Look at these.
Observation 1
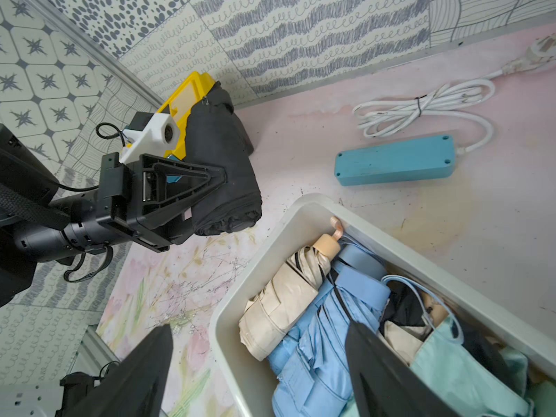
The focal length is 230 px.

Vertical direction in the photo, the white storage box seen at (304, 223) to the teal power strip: up.
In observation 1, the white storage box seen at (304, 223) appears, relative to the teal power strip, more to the left.
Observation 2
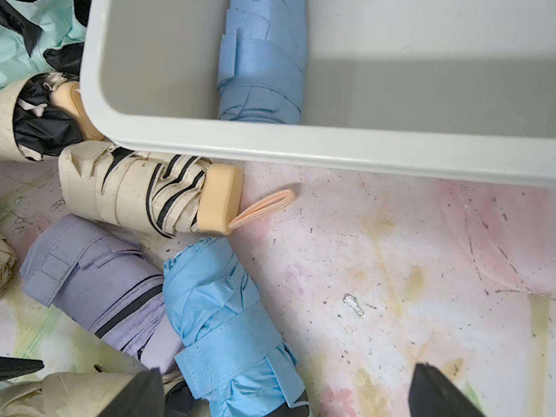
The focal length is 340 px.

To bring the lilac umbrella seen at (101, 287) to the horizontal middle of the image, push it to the right.
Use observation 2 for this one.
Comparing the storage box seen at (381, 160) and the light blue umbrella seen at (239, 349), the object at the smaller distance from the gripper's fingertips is the storage box.
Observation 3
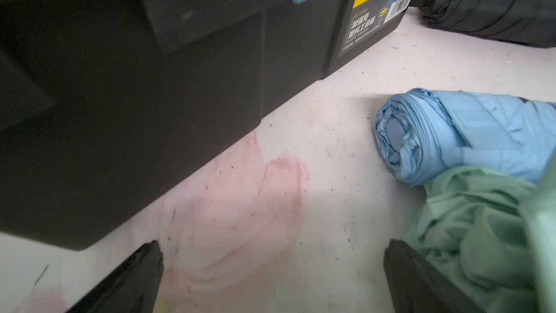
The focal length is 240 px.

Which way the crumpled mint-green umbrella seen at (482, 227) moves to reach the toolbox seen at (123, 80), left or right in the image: left.
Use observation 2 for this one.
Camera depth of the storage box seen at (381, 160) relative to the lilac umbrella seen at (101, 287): closer.
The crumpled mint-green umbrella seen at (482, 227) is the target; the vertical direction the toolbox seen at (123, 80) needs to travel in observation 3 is down.
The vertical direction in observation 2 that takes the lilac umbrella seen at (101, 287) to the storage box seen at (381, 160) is up.
